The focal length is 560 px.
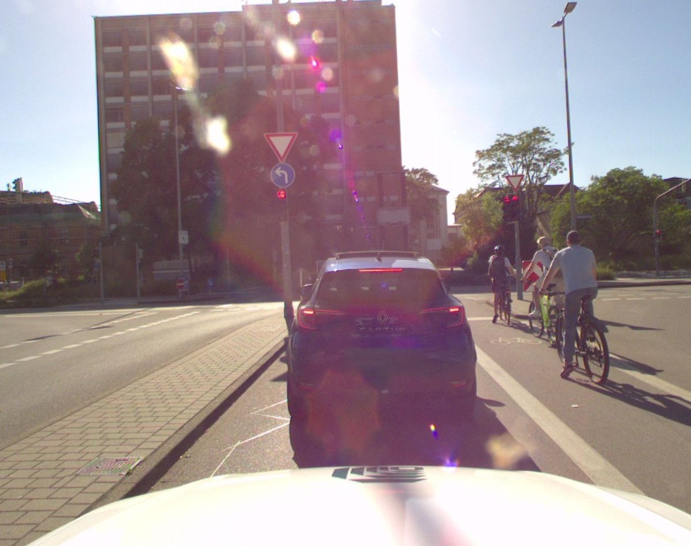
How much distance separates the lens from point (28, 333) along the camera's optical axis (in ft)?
52.0

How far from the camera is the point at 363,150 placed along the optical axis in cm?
7934

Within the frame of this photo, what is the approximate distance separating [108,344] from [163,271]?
59.1 metres

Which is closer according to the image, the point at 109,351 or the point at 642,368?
the point at 642,368

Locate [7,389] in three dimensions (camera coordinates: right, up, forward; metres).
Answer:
(-4.37, -1.47, 7.53)

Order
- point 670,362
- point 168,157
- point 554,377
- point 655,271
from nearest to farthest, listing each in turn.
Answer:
point 554,377 → point 670,362 → point 655,271 → point 168,157

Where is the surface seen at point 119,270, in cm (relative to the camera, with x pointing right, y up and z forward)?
(-2701, 45, 6852)

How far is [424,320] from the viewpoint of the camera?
4998mm

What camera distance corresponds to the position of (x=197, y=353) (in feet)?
28.8

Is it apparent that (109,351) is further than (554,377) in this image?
Yes

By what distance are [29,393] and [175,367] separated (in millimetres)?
1744

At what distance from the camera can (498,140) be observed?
65.6 meters

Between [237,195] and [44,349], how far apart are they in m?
41.5

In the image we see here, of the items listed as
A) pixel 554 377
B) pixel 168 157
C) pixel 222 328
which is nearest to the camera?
pixel 554 377

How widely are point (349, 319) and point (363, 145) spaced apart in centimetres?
7663

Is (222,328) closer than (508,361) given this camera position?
No

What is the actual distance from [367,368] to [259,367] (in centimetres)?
293

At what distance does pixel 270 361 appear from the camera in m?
8.27

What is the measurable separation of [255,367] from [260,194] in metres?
50.0

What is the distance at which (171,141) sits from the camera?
5171cm

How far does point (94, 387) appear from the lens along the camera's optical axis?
722 centimetres

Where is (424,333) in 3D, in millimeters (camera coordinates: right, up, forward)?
(712, -526, 4977)

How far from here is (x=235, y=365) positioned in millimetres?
7625
